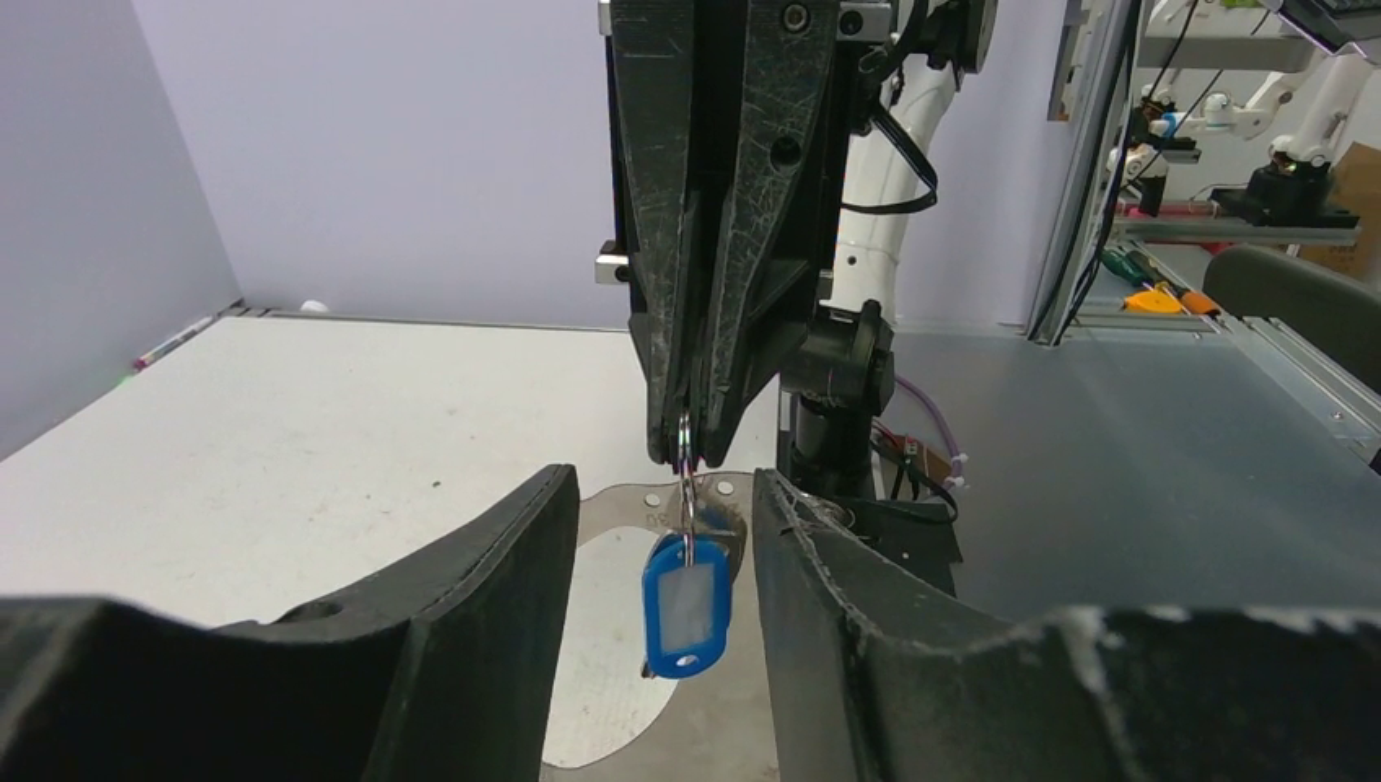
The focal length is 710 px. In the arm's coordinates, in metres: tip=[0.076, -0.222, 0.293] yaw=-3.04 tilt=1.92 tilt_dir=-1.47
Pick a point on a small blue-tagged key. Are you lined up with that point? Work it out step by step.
Small blue-tagged key: pixel (688, 593)
Where the gripper would land if lowered straight down: (663, 556)
Offset right in the image ≈ 0.006 m
Offset up in the image ≈ -0.005 m
Image right, in the arm's axes = (cos(yaw), sin(yaw)) = (cos(-3.04), sin(-3.04)) = (-0.995, -0.101)
Image up, in the arm's axes = (-sin(yaw), cos(yaw)) = (0.101, -0.995)
Move = offset right · image right + offset up · image up = 0.006 · (-0.995, -0.101) + (-0.005) · (0.101, -0.995) = (-0.006, 0.004) m
Target = tip + move = (0.076, -0.222) + (-0.006, 0.004) = (0.070, -0.218) m
Length of the move = √((-0.006)² + 0.004²) = 0.007 m
Lined up (within 0.02 m)? 0.007 < 0.02, so yes
